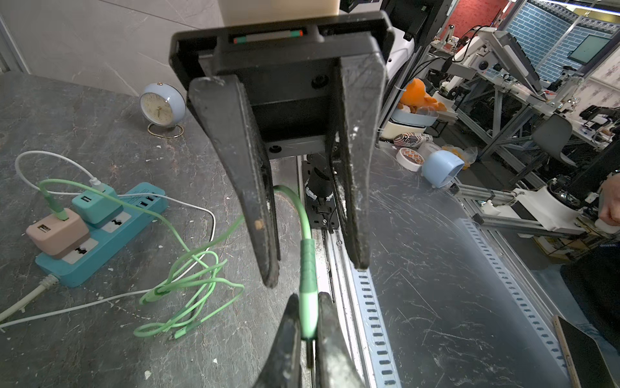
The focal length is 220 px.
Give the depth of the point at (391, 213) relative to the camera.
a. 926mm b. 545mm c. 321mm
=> b
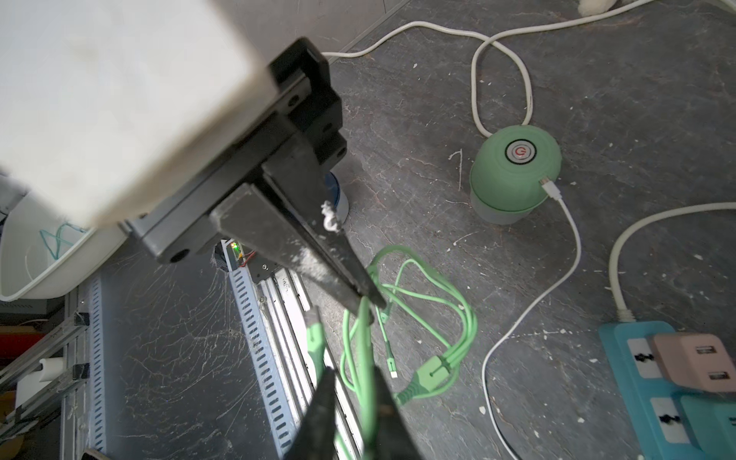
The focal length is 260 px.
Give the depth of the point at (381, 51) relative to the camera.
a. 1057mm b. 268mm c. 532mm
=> c
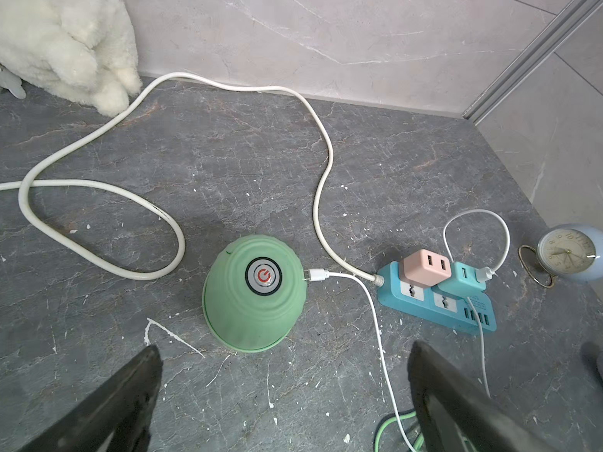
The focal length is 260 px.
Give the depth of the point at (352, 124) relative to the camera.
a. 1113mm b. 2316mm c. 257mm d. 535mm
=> d
